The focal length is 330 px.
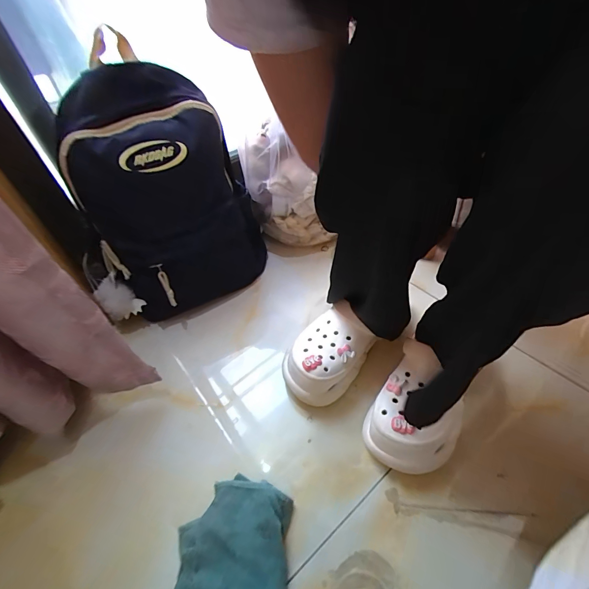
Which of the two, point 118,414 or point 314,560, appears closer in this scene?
point 314,560

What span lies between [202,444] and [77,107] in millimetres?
517

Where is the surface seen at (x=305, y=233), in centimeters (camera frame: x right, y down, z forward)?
(2.3, -12.4, 68.1)

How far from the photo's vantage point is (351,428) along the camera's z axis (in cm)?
47.1

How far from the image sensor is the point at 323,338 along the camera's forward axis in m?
0.50

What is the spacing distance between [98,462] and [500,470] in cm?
53.2

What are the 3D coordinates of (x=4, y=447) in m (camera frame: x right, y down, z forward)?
(-0.412, 0.217, 0.474)

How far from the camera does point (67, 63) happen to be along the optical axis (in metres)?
0.89

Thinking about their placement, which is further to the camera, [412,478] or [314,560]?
[412,478]

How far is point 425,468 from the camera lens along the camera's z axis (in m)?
0.41

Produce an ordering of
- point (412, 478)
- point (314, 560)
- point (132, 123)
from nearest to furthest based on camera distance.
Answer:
1. point (314, 560)
2. point (412, 478)
3. point (132, 123)

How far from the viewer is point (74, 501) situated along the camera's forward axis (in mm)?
432

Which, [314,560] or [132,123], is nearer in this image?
[314,560]

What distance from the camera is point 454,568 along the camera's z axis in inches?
14.10

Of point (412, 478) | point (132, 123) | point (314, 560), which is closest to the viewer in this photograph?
point (314, 560)

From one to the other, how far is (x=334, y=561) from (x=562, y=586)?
1.139 ft

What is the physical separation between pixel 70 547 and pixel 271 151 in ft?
2.04

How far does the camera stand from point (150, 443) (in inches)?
18.91

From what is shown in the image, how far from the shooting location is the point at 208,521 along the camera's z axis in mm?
391

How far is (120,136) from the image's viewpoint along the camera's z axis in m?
0.48

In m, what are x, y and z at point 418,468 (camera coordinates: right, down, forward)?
(0.151, 0.212, 0.408)

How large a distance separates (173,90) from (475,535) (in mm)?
718

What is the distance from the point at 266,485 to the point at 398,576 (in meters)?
0.17
